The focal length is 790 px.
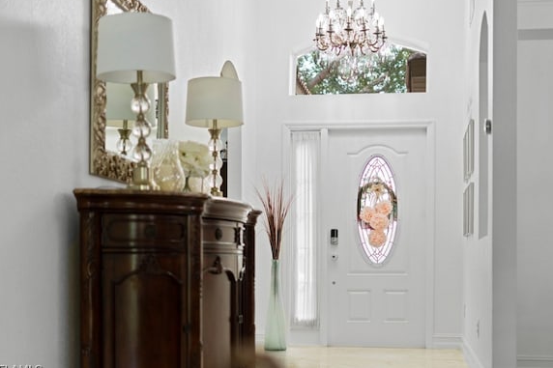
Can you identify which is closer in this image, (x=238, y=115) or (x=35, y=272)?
(x=35, y=272)

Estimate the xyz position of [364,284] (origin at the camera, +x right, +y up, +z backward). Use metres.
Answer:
(0.84, -0.96, -7.48)

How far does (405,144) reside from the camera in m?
7.52

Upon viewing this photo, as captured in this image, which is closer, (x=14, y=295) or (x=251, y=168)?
(x=14, y=295)

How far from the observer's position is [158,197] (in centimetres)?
303

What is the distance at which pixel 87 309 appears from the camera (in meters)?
2.97

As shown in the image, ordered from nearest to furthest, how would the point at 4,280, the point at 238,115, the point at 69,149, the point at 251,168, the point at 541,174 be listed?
the point at 4,280, the point at 69,149, the point at 238,115, the point at 541,174, the point at 251,168

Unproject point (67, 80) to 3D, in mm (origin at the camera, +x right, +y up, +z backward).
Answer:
(-820, 406, -3089)

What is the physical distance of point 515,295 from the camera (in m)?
4.51

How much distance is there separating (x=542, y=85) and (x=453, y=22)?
1.45m

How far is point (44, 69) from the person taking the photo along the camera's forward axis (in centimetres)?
289

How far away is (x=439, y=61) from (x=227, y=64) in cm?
226

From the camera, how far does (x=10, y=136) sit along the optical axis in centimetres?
260

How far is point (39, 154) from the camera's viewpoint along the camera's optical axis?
2825 mm

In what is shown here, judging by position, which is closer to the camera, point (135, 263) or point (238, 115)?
point (135, 263)

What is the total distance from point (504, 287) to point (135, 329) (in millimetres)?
2410

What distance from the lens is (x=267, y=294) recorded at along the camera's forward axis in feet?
24.7

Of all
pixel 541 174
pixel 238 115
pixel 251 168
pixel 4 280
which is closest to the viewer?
pixel 4 280

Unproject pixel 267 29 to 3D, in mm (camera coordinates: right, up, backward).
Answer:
(-90, 1518, -7709)

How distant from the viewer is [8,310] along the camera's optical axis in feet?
8.50

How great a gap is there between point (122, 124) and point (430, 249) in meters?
4.45

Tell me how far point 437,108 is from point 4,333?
5.53 metres

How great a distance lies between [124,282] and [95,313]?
0.16 metres
